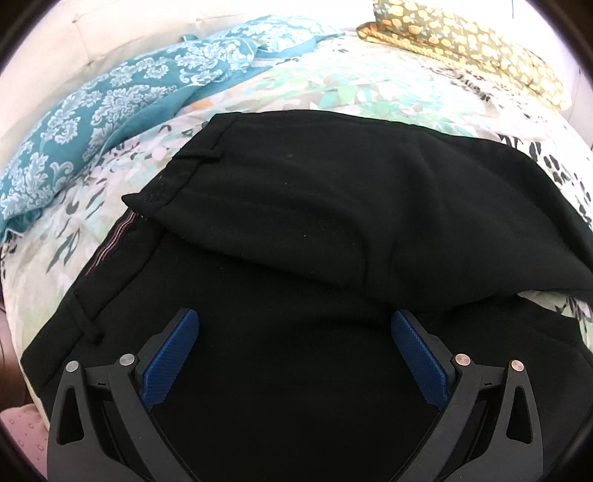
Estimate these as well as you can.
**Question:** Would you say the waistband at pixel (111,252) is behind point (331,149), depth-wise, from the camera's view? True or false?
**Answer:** False

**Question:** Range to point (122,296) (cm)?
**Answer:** 10.7 cm or so.

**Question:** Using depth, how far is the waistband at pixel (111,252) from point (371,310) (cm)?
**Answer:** Best guess: 17.2 cm.

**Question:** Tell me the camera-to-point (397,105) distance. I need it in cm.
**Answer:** The depth is 24.0 cm.

